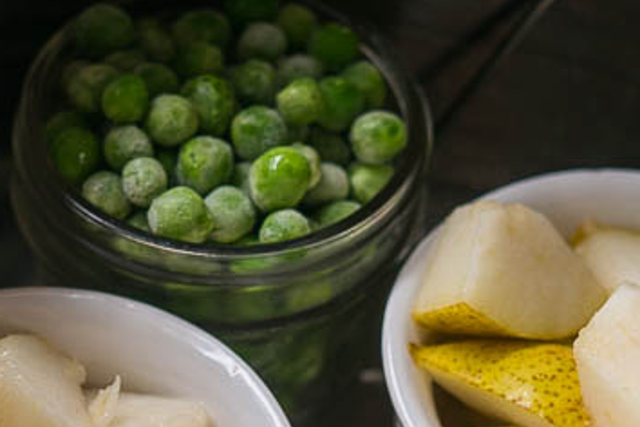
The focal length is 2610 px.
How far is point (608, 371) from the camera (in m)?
0.43
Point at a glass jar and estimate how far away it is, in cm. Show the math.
Location: (228, 283)
Opposite edges: (13, 152), (380, 301)
Size in the image = √((380 − 13)² + (301 − 152)²) = 396 px
Real size ≈ 7.2 cm
Depth = focal length × real size / size in the image = 2610 × 7.2 / 396 = 47.5 cm
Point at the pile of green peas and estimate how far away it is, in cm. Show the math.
Location: (223, 122)
Opposite edges: (53, 114), (404, 132)
Size in the image = √((404 − 53)² + (132 − 114)²) = 351 px
Real size ≈ 6.4 cm
Depth = focal length × real size / size in the image = 2610 × 6.4 / 351 = 47.6 cm
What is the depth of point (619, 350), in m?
0.43
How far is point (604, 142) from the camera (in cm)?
51.1
